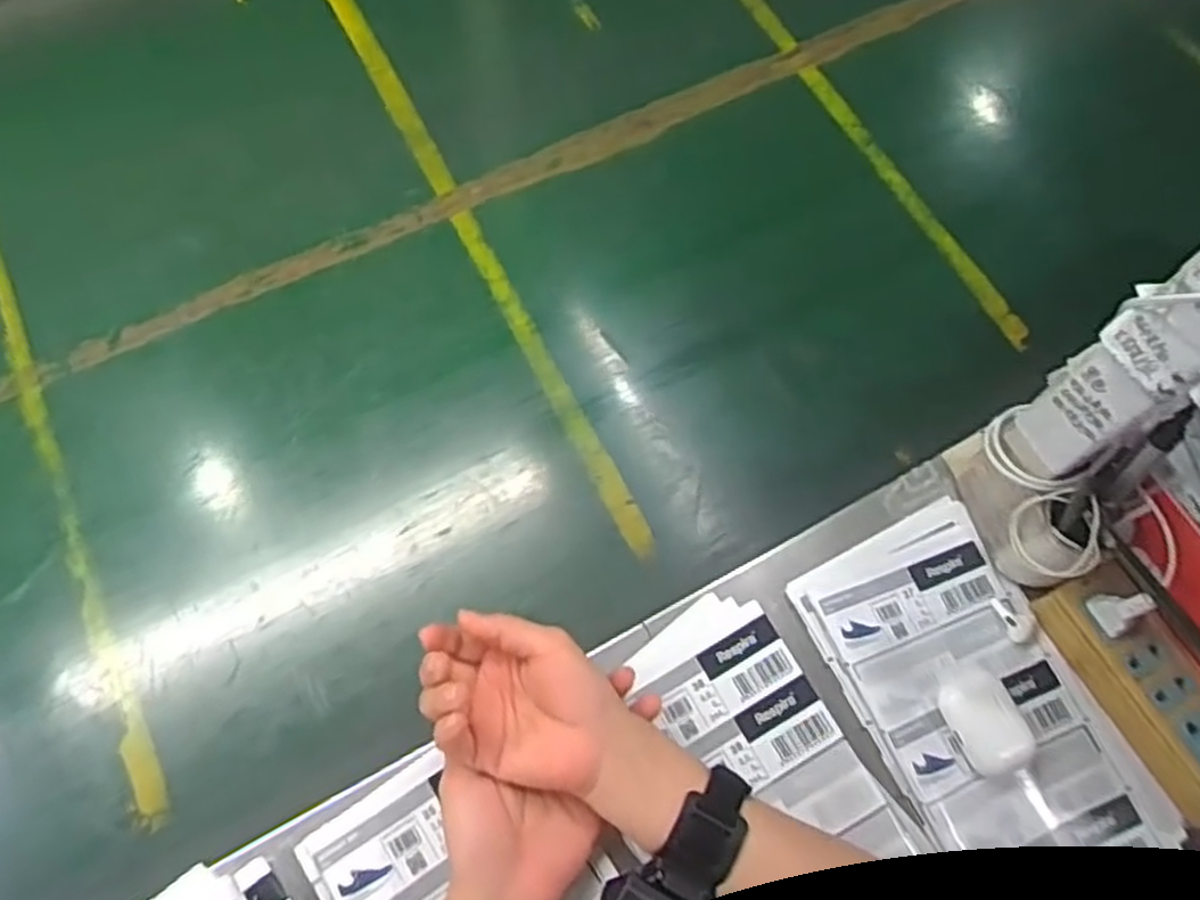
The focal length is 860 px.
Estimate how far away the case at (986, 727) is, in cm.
52.0
